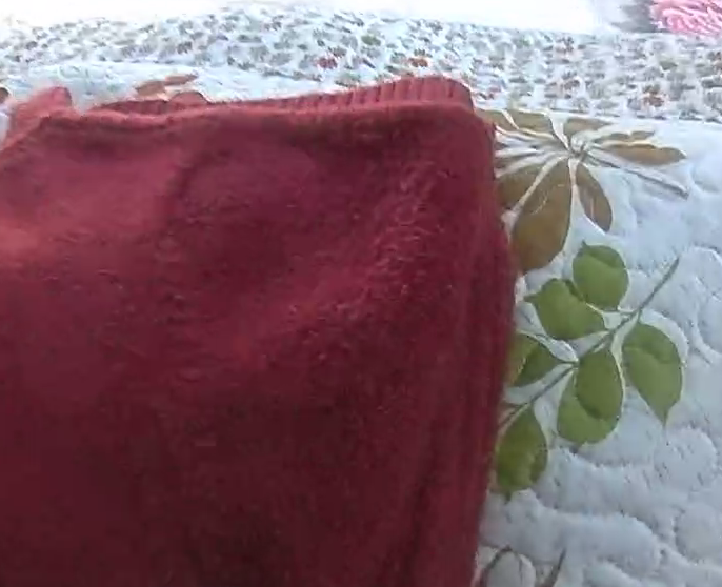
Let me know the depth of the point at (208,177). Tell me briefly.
Around 7.6 inches.
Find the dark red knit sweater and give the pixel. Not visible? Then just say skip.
(183,343)
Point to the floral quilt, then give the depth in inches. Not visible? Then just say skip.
(709,396), 7.6 inches
